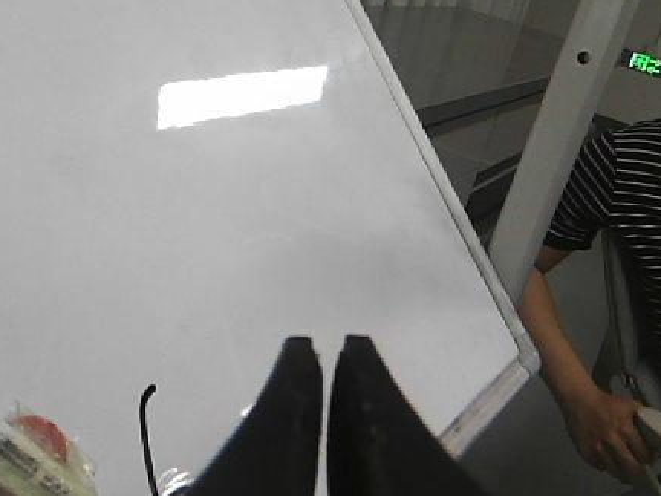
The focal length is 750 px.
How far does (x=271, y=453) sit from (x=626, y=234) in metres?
1.027

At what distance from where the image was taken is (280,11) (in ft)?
1.707

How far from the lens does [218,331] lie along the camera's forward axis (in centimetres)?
38.0

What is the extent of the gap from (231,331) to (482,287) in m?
0.269

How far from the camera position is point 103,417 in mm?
319

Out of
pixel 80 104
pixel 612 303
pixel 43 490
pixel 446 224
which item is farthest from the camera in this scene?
pixel 612 303

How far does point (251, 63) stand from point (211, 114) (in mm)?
63

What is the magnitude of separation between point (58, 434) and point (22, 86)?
0.501 feet

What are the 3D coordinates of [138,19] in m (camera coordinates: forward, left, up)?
(0.411, 0.107, 0.127)

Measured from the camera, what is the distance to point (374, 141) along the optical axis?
55.1 centimetres

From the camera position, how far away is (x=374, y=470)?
79 millimetres

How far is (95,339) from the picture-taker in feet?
1.076

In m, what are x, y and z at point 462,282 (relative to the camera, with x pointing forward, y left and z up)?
(0.574, -0.100, -0.026)

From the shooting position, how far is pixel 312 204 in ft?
1.552

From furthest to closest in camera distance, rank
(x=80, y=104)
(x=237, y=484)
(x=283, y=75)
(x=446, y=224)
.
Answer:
(x=446, y=224) → (x=283, y=75) → (x=80, y=104) → (x=237, y=484)

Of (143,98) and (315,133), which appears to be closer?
(143,98)

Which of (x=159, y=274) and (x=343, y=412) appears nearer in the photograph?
(x=343, y=412)

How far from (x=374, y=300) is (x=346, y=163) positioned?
98 millimetres

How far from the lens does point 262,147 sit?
0.454 meters

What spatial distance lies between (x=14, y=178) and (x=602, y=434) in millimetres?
882

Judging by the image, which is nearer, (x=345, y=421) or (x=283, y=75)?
(x=345, y=421)

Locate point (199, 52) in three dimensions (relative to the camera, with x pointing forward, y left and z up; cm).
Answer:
(44.1, 7.8, 11.6)

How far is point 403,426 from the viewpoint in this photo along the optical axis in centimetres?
8.8
